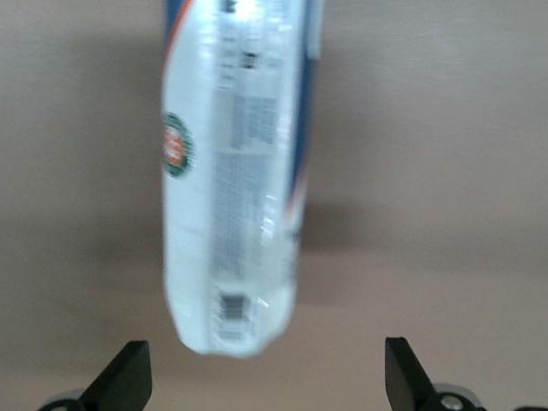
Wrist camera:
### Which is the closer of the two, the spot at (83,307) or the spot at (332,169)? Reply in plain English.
Between the spot at (83,307) and the spot at (332,169), the one more in the foreground is the spot at (332,169).

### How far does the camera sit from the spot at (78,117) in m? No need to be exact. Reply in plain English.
The spot at (78,117) lies at roughly 0.26 metres from the camera.

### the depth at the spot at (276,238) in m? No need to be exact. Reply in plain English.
Seen from the camera, the spot at (276,238) lies at a depth of 0.18 metres.

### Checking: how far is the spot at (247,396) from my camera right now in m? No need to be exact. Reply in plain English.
The estimated depth of the spot at (247,396) from the camera is 0.33 metres.

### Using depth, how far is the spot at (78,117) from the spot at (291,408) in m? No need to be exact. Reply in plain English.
The spot at (291,408) lies at a distance from the spot at (78,117) of about 0.27 metres.

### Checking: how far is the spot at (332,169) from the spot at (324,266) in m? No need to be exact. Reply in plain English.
The distance of the spot at (332,169) from the spot at (324,266) is about 0.07 metres.

